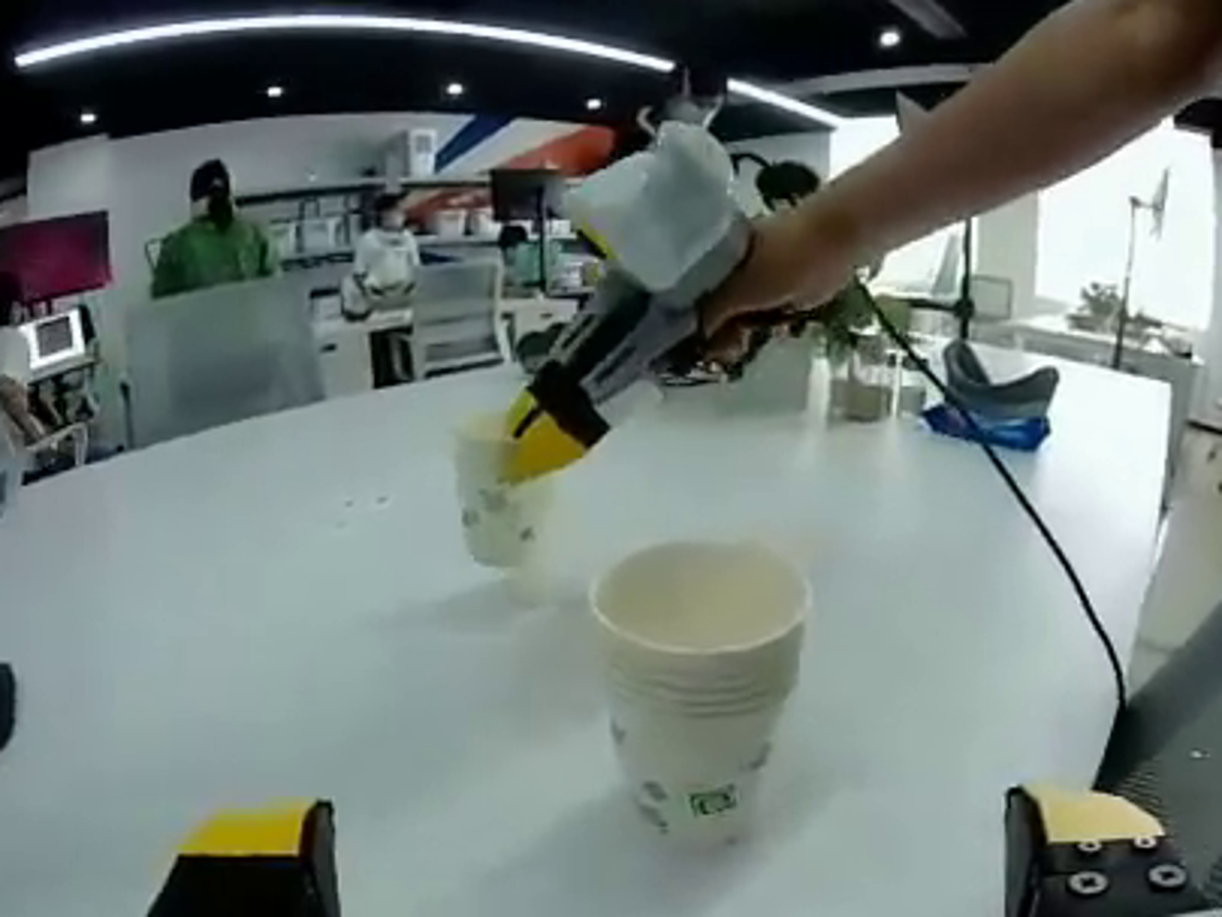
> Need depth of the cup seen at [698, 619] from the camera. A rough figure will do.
24 centimeters.
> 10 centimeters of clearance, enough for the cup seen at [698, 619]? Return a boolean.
True
